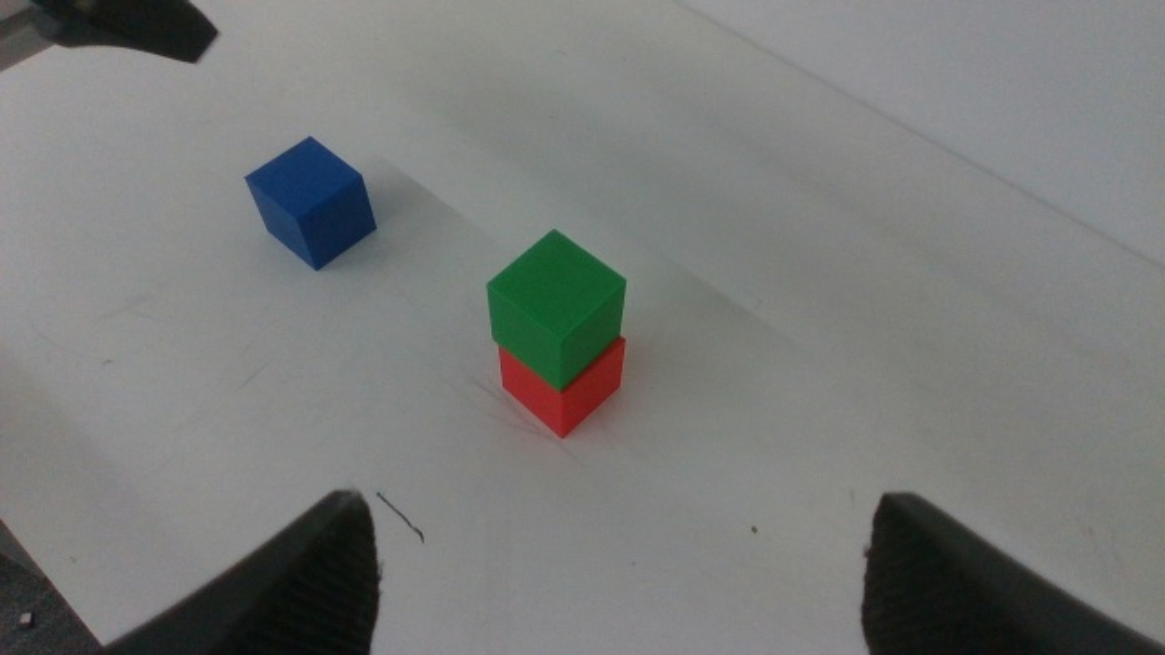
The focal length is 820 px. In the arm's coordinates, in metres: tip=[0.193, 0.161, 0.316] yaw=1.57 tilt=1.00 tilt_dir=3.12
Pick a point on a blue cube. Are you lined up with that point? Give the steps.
Blue cube: at (310, 191)
Spot straight below the gripper: below the image
Gap right in the image ≈ -0.162 m
Gap up in the image ≈ 0.314 m
Image right, in the arm's axes = (cos(yaw), sin(yaw)) = (cos(1.57), sin(1.57)) = (0.001, 1.000)
Image up, in the arm's axes = (-sin(yaw), cos(yaw)) = (-1.000, 0.001)
Move = gap right × image right + gap up × image up = -0.162 × (0.001, 1.000) + 0.314 × (-1.000, 0.001) = (-0.314, -0.162) m
New position = tip + move = (0.193, 0.161) + (-0.314, -0.162) = (-0.121, -0.001) m
Length of the move = √((-0.314)² + (-0.162)²) = 0.353 m
Lined up (within 0.02 m)? 0.353 ≥ 0.02, so no
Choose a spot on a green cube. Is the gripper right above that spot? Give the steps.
Green cube: at (556, 292)
Spot straight below the gripper: below the image
Gap right in the image ≈ -0.013 m
Gap up in the image ≈ 0.211 m
Image right, in the arm's axes = (cos(yaw), sin(yaw)) = (cos(1.57), sin(1.57)) = (0.001, 1.000)
Image up, in the arm's axes = (-sin(yaw), cos(yaw)) = (-1.000, 0.001)
Move = gap right × image right + gap up × image up = -0.013 × (0.001, 1.000) + 0.211 × (-1.000, 0.001) = (-0.211, -0.013) m
New position = tip + move = (0.193, 0.161) + (-0.211, -0.013) = (-0.018, 0.148) m
Length of the move = √((-0.211)² + (-0.013)²) = 0.211 m
Lined up (within 0.02 m)? 0.211 ≥ 0.02, so no
